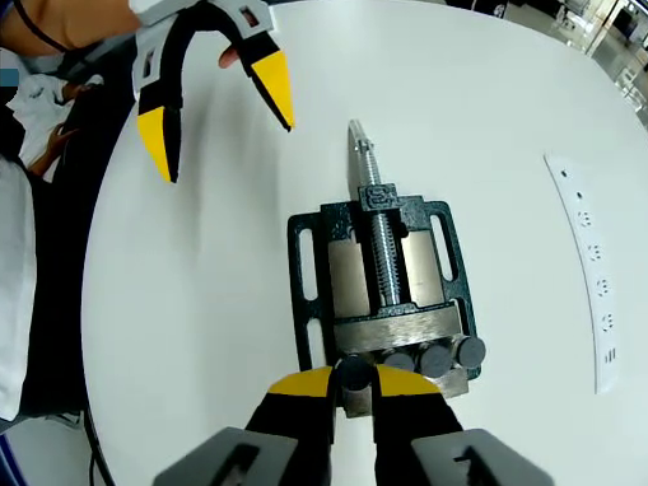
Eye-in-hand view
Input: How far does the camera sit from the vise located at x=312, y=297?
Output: Around 203 mm.
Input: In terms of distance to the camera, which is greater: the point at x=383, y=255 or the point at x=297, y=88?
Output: The point at x=297, y=88.
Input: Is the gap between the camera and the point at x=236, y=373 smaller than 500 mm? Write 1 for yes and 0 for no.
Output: 1
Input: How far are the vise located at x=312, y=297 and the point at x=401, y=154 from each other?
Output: Around 155 mm.
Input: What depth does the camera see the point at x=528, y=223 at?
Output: Around 209 mm.
